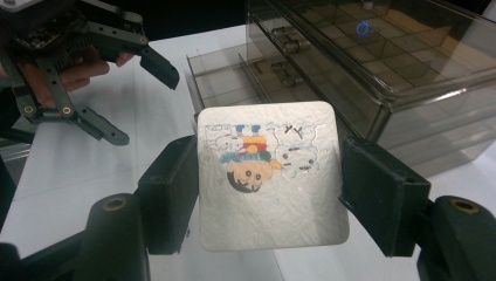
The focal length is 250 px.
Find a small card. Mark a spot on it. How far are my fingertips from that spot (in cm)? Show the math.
Where the fingertips would meet: at (267, 159), depth ≈ 11.2 cm
Small card: at (269, 160), depth ≈ 9.2 cm
Ahead = object depth - fingertip depth = 9.2 - 11.2 = -2.0 cm
Right of the fingertips ≈ -0.1 cm
Down from the fingertips ≈ -0.1 cm
Distance = sqrt(ahead^2 + right^2 + down^2) = sqrt((-2.0)^2 + (-0.1)^2 + (-0.1)^2) = 2.0 cm
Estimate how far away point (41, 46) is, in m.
0.19
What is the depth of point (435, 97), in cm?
13.1
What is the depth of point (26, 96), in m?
0.17
